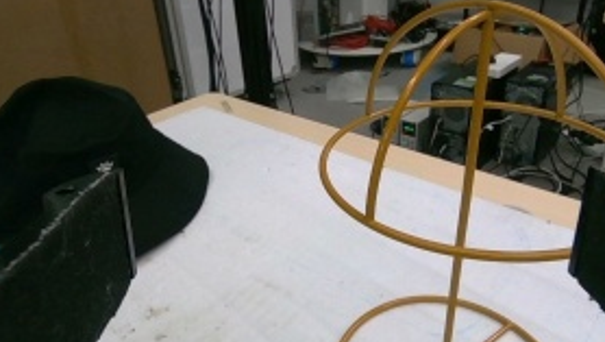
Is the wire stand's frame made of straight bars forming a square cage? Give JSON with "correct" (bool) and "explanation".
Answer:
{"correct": false, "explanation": "It isn't a square cage; the frame has curved bars forming a dome over a round ring, on an upright post."}
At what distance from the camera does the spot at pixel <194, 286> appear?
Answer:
About 43.3 cm.
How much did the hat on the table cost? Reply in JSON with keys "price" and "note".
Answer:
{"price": null, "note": "can't tell the hat's price from a photo"}
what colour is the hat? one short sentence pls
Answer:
The hat is black.
